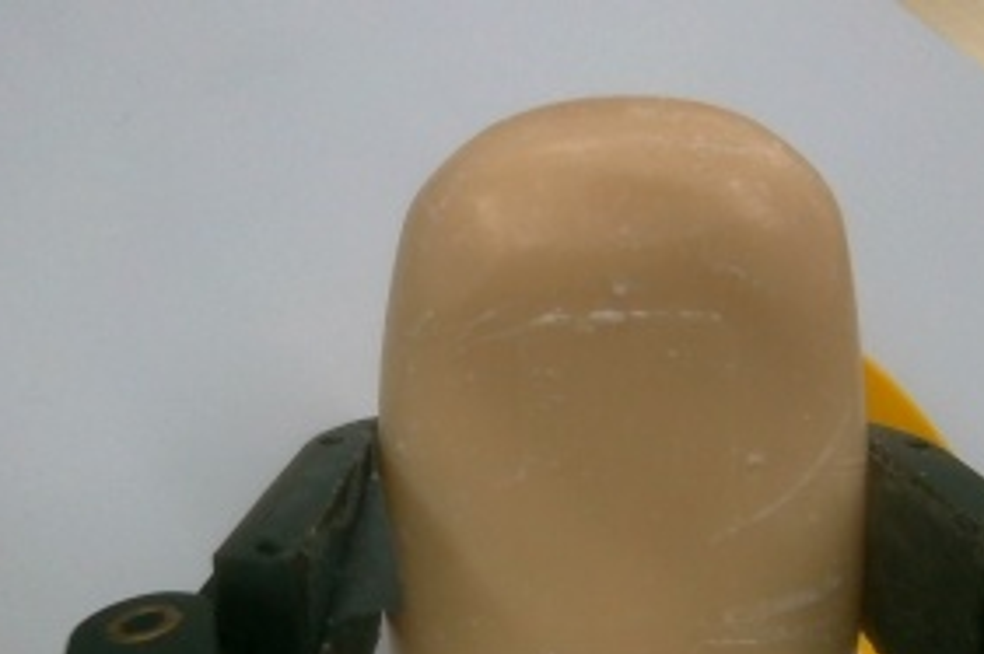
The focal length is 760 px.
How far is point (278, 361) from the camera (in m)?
0.209
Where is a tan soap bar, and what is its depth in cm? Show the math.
Position in the image: (621, 428)
Opposite edges: (386, 468), (863, 468)
Size in pixels = 863 - 386 = 477 px
Actual size ~ 5.4 cm
Depth = focal length * actual size / size in pixels = 760 * 5.4 / 477 = 8.6 cm
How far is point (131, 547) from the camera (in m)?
0.185
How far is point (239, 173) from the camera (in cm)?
23.1
